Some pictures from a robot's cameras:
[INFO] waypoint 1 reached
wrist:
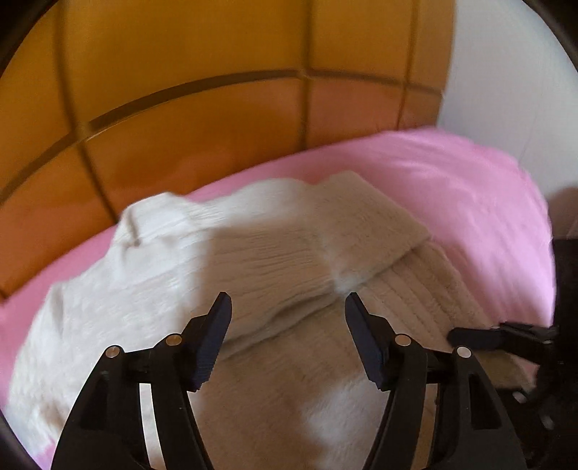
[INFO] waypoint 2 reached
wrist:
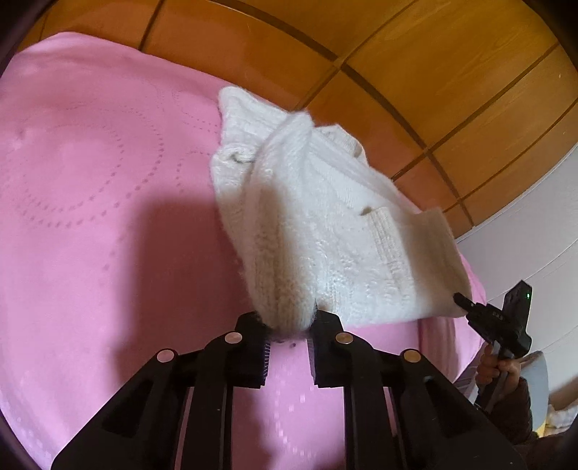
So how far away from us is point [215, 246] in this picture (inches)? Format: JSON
{"result_in": 6.2}
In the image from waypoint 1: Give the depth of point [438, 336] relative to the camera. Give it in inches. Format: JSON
{"result_in": 5.6}
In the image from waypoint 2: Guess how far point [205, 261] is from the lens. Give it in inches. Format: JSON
{"result_in": 5.8}
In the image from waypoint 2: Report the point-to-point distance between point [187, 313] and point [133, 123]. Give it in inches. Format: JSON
{"result_in": 7.6}
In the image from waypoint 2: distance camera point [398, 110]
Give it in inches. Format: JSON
{"result_in": 16.7}
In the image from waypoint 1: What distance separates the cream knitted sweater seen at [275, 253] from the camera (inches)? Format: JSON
{"result_in": 7.4}
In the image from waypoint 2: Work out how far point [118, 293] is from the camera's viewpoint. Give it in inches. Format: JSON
{"result_in": 3.8}
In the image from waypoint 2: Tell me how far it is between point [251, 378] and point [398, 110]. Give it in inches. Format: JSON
{"result_in": 22.8}
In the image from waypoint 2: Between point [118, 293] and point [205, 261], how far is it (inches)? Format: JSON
{"result_in": 2.6}
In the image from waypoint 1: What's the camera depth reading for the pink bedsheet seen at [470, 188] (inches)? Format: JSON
{"result_in": 12.8}
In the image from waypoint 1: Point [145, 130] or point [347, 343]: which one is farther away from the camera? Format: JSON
{"result": "point [145, 130]"}
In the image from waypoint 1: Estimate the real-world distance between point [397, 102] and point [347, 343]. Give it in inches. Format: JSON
{"result_in": 25.2}
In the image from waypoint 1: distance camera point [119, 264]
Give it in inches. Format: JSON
{"result_in": 6.8}
